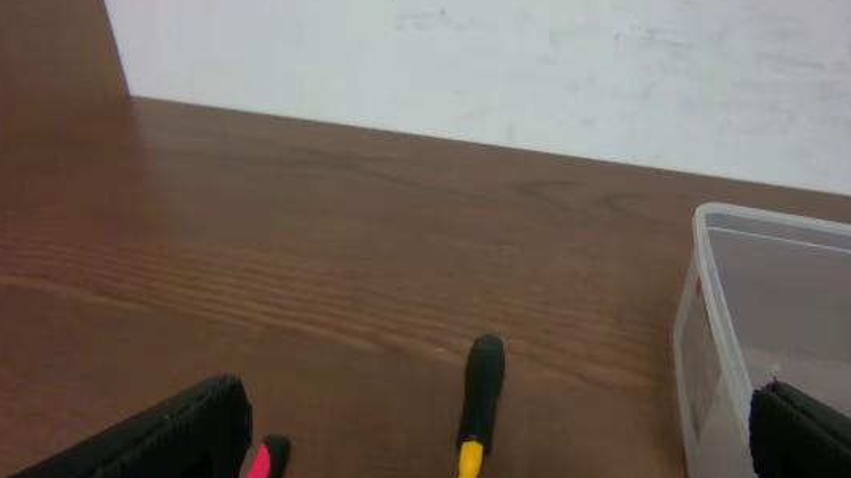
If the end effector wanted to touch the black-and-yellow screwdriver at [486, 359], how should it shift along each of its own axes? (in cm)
1.0 to the left, 14.3 down, 17.9 forward

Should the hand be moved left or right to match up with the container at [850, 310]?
right

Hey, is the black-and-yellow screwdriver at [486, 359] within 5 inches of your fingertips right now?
No.

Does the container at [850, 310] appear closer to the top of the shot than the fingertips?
Yes.

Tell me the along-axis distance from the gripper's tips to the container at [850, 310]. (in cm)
20.1

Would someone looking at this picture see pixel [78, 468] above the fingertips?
No.

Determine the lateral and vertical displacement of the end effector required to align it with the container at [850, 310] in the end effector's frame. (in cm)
22.4 to the right, 12.2 down

